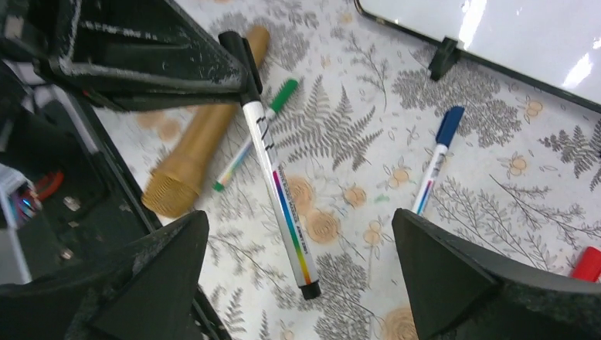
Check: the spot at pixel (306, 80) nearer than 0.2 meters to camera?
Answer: No
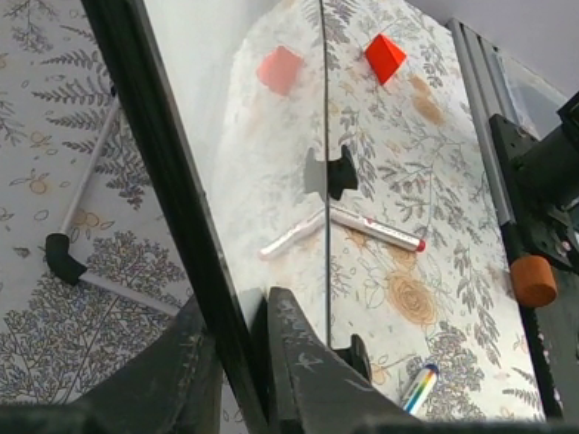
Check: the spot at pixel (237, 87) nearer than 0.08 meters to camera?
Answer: No
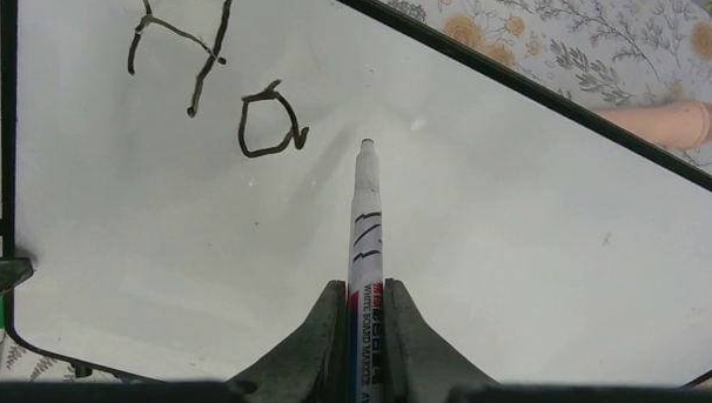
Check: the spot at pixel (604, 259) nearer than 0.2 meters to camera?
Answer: No
